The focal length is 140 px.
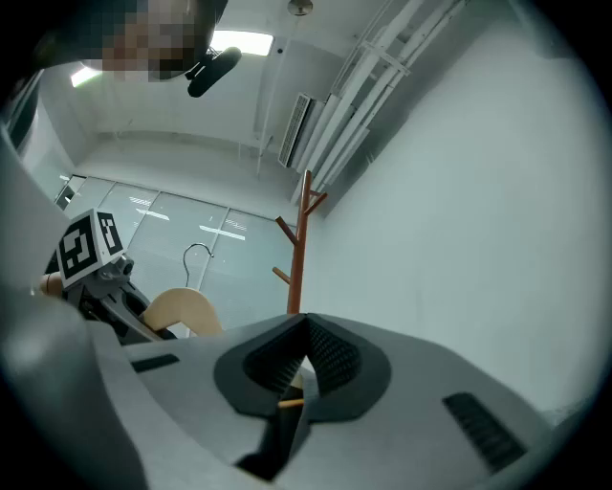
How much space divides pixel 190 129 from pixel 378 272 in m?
2.969

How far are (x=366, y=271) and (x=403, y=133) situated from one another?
1221 mm

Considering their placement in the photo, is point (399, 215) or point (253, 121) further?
point (253, 121)

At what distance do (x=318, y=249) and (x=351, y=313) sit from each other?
0.969 meters

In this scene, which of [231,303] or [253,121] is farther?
[253,121]

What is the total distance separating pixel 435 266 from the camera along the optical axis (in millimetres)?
574

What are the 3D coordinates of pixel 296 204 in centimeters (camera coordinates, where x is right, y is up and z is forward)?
(-14.6, 56.8, 202.4)

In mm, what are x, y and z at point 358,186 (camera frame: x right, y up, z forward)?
(554, 628, 1461)

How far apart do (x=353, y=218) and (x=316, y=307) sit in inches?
40.76

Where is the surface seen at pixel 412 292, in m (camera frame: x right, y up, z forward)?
(0.563, -0.259, 0.651)

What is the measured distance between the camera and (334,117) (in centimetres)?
105.4

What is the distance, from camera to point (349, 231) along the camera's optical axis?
4.607 feet

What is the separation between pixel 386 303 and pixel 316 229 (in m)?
1.373

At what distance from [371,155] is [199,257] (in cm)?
210.6

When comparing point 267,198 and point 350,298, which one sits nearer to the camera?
point 350,298

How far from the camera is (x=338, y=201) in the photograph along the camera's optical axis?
5.920ft

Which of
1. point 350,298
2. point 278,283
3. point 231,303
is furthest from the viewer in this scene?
point 278,283

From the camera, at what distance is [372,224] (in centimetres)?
111.1

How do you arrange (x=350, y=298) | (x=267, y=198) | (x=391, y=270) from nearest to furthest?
(x=391, y=270) → (x=350, y=298) → (x=267, y=198)

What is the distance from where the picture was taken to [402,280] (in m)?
0.734

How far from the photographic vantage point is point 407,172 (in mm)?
850

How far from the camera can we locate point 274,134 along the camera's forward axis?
1.760m

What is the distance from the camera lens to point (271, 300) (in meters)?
1.404
